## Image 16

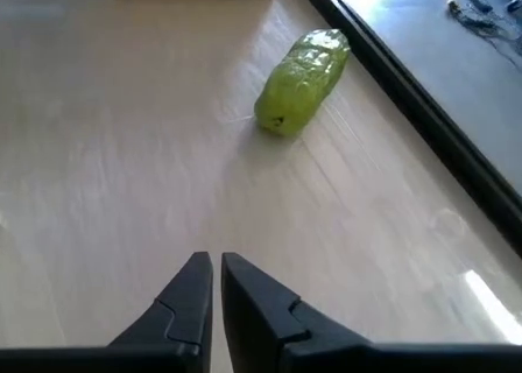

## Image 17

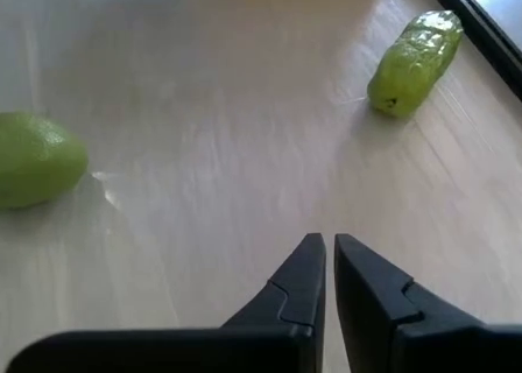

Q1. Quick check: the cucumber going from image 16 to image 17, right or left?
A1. right

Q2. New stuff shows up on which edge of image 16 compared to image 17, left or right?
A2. right

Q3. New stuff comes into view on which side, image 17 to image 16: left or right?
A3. right

